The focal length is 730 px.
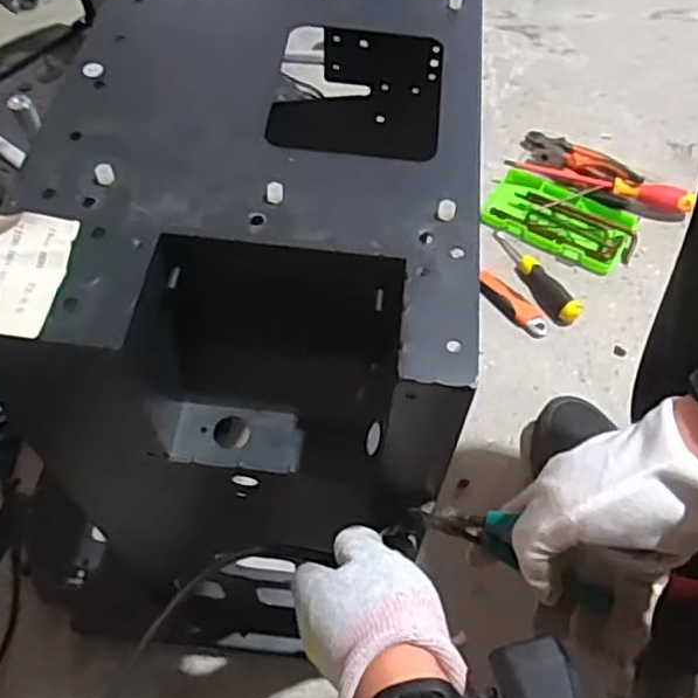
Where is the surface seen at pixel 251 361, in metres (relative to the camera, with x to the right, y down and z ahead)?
(-0.054, 0.007, 0.412)

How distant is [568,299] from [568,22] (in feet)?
1.940

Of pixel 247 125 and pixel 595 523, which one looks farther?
pixel 247 125

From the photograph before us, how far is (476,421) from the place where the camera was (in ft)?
2.717

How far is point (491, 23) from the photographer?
1186 mm

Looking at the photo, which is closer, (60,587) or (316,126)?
(316,126)

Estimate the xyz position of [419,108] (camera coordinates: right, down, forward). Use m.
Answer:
(0.060, -0.206, 0.616)

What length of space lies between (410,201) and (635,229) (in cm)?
70.0

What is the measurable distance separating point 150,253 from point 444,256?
0.135 m

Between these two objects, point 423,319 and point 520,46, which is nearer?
point 423,319

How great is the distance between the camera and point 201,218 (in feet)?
1.127

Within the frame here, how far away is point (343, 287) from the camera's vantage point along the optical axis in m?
0.360

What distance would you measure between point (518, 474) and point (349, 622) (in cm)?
50.7

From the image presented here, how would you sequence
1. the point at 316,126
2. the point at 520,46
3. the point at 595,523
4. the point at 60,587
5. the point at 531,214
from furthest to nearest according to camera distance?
the point at 520,46 > the point at 531,214 > the point at 60,587 > the point at 316,126 > the point at 595,523

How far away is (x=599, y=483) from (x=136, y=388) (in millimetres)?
247

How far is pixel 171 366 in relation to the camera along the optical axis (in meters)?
0.406

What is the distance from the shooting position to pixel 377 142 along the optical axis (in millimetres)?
642

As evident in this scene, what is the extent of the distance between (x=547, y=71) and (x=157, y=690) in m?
1.004

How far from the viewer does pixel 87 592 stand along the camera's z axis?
0.735 metres

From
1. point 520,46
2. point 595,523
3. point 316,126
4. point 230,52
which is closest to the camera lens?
point 595,523

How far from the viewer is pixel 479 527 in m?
0.389

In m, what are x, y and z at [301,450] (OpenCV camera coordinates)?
(-0.026, 0.056, 0.406)

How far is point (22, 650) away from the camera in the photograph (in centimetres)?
72.3
